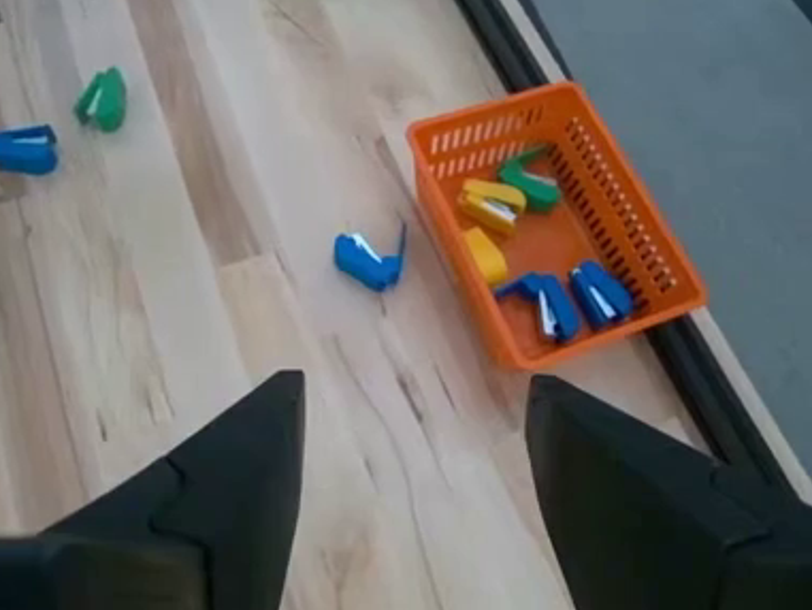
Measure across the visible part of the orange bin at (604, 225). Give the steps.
Actual size ≈ 15.2 cm
Opposite edges: (494, 102), (606, 339)
Apparent size = √((606 - 494)² + (339 - 102)²) = 262 px
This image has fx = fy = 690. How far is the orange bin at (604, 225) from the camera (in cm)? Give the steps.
Distance = focal length × actual size / apparent size = 690 × 15.2 / 262 = 40.0 cm
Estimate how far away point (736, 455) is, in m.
0.374
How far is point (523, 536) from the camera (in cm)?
35.8
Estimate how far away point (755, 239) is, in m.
1.452
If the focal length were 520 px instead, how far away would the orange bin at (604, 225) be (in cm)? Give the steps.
Distance = focal length × actual size / apparent size = 520 × 15.2 / 262 = 30.2 cm
